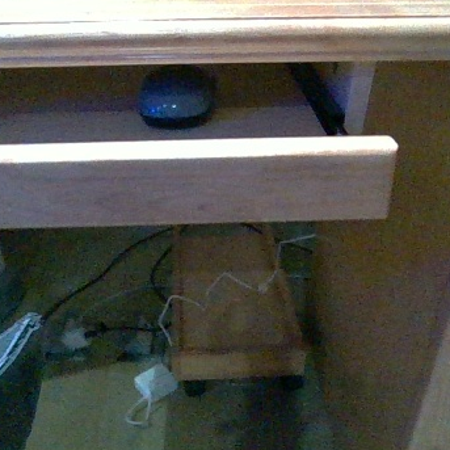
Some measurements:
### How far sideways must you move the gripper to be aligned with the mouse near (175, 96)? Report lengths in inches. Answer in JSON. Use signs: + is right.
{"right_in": -1.3}

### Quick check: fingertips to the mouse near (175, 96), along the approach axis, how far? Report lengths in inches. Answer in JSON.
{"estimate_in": 9.8}

